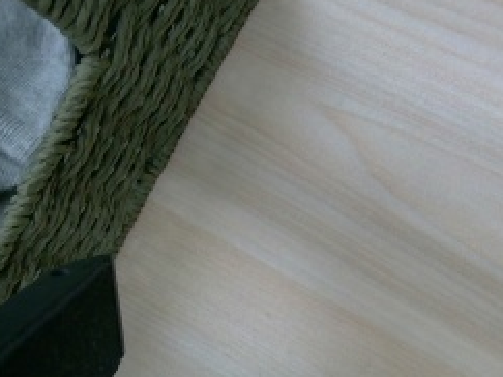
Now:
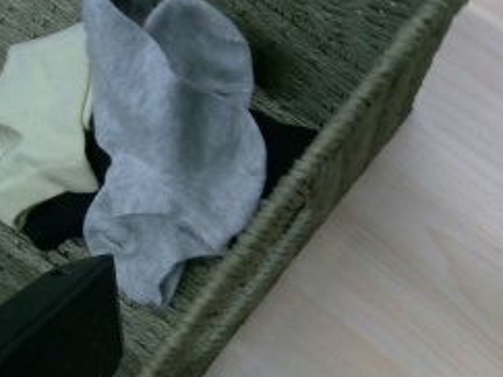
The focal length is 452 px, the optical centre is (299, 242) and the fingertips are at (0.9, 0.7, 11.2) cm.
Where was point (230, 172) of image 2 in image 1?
[39, 66]
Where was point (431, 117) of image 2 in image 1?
out of view
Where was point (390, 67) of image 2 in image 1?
out of view
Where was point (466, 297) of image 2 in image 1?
[382, 185]
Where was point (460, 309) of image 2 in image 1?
[376, 202]
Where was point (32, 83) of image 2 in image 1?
out of view
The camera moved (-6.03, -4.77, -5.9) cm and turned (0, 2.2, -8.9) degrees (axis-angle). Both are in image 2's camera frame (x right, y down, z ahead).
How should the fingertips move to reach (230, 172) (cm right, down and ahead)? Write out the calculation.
Match in image 1: (39, 66)
Lens distortion: small
Corrected for the turn = (39, 66) rotated by (0, -2.2, 8.9) degrees = (47, 22)
Shift in x = 47 - 230 = -183 px
Pixels from centre = 47 - 299 = -252 px
Depth = (focal length * move right - pixels from centre * move ahead) / shift = (452 * (-6.03) - (-252) * (-5.9)) / (-183) = (-2725.56 - 1486.8) / (-183) = -4212.36 / (-183) = 23.0 cm
Right of the camera = (x - centre x) * depth / focal length = (230 - 299) * 23.0 / 452 = -3.5 cm
Down from the camera = (y - centre y) * depth / focal length = (172 - 242) * 23.0 / 452 = -3.6 cm
From the fingertips = (right, down, depth) - fingertips = (-3.5, -3.6, 23.0) - (0.9, 0.7, 11.2) = (-4.4, -4.3, 11.8) cm
Between the fingers? no
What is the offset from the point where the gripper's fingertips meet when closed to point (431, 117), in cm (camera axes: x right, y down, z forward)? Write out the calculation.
Match in image 1: out of view, so can't triangulate
Depth by eye ~ 25.0 cm
Right of the camera = (x - centre x) * depth / focal length = (431 - 299) * 25.0 / 452 = 7.3 cm
Down from the camera = (y - centre y) * depth / focal length = (117 - 242) * 25.0 / 452 = -6.9 cm
From the fingertips = (right, down, depth) - fingertips = (7.3, -6.9, 25.0) - (0.9, 0.7, 11.2) = (6.4, -7.6, 13.8) cm
Between the fingers? no
